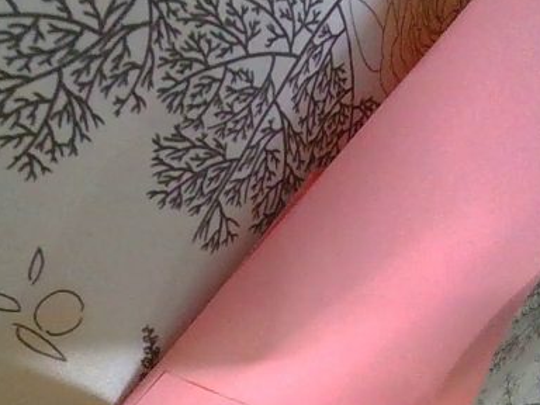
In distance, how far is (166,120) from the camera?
77 millimetres

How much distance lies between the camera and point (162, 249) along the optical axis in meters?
0.08

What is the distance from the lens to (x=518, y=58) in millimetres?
119

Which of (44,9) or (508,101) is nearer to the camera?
(44,9)

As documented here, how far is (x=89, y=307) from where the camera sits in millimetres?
78

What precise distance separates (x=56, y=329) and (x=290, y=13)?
0.192 ft

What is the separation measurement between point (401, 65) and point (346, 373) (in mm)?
64

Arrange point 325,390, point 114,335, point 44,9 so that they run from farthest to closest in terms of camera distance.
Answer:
point 325,390 > point 114,335 > point 44,9

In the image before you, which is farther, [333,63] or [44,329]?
[333,63]

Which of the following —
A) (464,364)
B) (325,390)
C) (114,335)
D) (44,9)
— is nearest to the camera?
(44,9)

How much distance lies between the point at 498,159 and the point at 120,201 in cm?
8.8

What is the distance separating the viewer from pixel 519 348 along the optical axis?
196 millimetres

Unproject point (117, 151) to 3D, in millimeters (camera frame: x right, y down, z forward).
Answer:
(-21, -7, 74)

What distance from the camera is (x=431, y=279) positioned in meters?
0.13

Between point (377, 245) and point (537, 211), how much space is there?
0.194 ft

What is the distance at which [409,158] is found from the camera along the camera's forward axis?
109 mm

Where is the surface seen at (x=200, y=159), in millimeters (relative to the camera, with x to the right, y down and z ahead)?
(-11, -6, 83)

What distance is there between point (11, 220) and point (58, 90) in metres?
0.02

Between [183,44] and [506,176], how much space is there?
0.289ft

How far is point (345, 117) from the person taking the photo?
0.331 feet

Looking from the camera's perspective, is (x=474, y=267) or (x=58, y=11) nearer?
(x=58, y=11)

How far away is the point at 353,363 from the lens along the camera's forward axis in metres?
0.12

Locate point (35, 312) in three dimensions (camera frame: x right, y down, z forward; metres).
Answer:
(-0.032, 0.015, 0.072)
